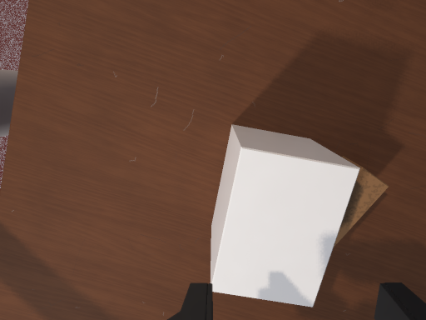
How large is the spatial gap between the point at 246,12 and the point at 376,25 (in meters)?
0.107

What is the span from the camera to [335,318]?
1.006ft

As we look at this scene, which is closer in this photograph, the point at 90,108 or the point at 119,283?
the point at 90,108

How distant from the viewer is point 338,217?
173mm

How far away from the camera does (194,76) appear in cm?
23.8

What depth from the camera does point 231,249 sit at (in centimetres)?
17.9

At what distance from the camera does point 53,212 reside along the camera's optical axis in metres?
0.273

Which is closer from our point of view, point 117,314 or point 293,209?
point 293,209

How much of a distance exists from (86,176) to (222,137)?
134 millimetres

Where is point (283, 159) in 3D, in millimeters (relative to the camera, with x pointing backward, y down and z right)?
(-163, 0, 42)

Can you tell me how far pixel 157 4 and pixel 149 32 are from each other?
0.072 feet

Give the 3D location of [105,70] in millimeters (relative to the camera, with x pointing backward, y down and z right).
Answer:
(-237, -76, -92)

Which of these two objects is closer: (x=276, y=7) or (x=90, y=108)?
(x=276, y=7)

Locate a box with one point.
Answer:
[277, 216]

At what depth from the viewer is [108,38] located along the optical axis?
0.230m

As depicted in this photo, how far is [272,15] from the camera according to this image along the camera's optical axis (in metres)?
0.225

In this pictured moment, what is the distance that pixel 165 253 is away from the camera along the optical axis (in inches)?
11.22

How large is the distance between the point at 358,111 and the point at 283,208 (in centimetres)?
13.4
